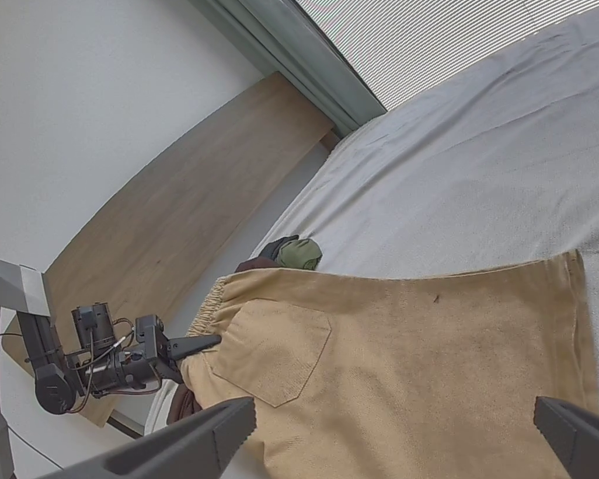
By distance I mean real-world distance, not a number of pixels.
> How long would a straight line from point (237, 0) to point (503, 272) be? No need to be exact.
60 inches
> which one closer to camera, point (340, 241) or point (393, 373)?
Point (393, 373)
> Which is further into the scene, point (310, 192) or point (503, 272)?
Point (310, 192)
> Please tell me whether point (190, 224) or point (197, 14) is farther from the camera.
Point (197, 14)
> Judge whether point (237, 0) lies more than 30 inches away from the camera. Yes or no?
Yes
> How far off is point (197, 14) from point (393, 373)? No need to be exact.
68 inches
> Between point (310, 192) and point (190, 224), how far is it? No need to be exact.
17 inches
